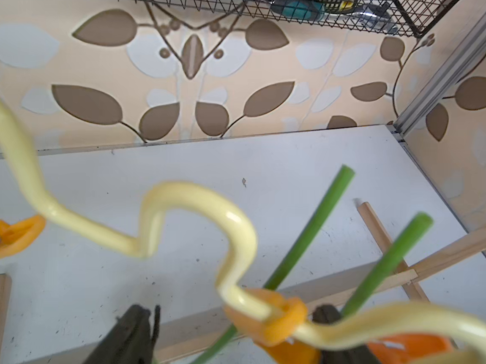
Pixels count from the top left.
How far is the orange clothespin near (x=263, y=334) displaced sideways from the gripper fingers in cm? Digits only. Positive means right.
0.8
